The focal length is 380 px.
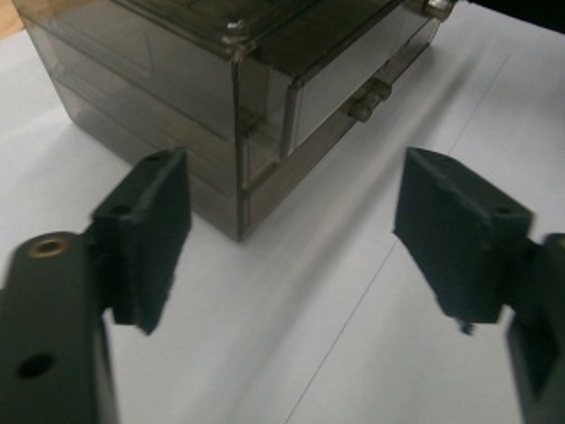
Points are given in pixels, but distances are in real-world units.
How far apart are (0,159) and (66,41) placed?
0.091m

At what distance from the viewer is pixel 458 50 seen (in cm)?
30.2

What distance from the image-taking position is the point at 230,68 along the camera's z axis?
0.352 feet

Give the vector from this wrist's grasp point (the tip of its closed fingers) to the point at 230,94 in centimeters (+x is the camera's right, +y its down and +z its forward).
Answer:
(-1.7, -3.1, 0.8)

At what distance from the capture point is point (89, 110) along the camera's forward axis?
195 mm

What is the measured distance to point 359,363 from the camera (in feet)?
0.535

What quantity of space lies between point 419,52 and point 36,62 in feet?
0.890

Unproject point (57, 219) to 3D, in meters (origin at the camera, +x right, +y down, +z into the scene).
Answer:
(-0.114, 0.004, 0.189)

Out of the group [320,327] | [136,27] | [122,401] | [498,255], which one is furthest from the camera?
[320,327]

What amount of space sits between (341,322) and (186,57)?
0.410 feet

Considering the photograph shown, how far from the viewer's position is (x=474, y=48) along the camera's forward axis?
1.002ft

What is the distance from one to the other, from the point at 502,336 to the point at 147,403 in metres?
0.156

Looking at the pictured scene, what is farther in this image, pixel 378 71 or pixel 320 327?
pixel 378 71

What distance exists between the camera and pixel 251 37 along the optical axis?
0.110 meters

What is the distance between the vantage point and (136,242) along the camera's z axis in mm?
76

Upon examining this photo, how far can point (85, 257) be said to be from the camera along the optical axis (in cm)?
7.3

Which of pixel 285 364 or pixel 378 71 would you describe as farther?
pixel 378 71

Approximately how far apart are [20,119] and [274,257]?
6.96 inches

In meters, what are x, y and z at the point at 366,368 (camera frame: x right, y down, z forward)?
(0.035, 0.066, 0.162)

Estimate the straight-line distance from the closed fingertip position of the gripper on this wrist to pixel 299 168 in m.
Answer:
0.096

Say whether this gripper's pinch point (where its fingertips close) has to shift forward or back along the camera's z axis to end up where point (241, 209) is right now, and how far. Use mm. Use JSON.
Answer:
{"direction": "forward", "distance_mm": 60}

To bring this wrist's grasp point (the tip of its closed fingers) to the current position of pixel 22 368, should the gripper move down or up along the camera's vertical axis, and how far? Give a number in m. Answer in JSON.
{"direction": "down", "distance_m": 0.026}

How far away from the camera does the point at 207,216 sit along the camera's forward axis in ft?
0.619

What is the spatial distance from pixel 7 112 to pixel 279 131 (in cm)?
19.9

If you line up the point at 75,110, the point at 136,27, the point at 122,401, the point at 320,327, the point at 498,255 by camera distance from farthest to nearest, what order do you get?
the point at 75,110, the point at 320,327, the point at 122,401, the point at 136,27, the point at 498,255

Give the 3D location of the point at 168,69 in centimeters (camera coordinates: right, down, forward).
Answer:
(-3.8, -4.8, 12.6)
